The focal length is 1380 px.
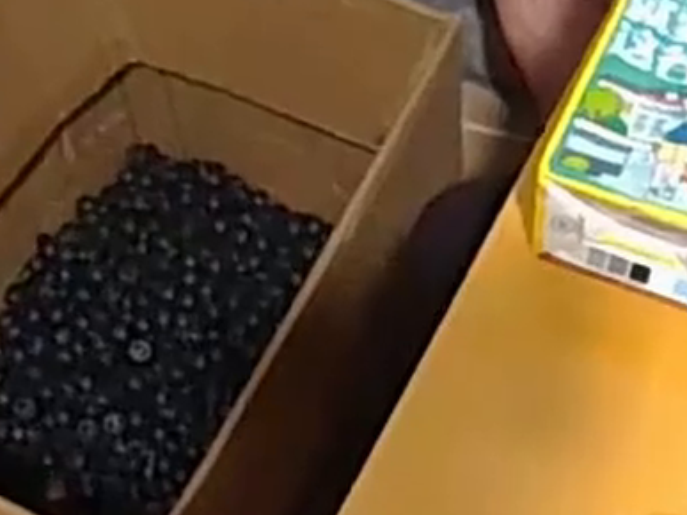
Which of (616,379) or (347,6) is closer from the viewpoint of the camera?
(616,379)

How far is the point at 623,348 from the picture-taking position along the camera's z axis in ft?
1.286

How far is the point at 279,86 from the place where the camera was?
905mm

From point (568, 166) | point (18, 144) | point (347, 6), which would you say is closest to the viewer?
point (568, 166)

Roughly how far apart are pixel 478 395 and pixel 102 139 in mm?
675

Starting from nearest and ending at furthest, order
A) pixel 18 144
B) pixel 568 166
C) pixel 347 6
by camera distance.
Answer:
pixel 568 166
pixel 347 6
pixel 18 144

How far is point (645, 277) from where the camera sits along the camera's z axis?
1.284 feet

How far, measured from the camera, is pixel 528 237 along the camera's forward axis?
0.406 meters

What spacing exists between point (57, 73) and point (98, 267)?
14.5 cm

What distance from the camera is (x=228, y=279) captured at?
96.4 cm

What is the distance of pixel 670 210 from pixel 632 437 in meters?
0.063

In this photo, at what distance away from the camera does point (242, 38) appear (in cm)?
88.8

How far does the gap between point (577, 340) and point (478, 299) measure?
0.100 feet

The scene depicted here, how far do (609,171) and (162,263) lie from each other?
0.634 meters

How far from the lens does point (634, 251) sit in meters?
0.392

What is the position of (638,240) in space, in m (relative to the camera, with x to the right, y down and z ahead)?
(0.083, -0.005, 0.388)

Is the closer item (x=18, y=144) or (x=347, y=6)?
(x=347, y=6)

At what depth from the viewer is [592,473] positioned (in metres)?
0.371

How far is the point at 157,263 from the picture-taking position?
0.976 m

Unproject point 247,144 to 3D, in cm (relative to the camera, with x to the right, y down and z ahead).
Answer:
(-7.0, -8.2, 100.8)

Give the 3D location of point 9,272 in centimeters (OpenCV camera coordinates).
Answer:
(-23.4, 1.0, 98.1)

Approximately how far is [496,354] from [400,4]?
1.481 ft
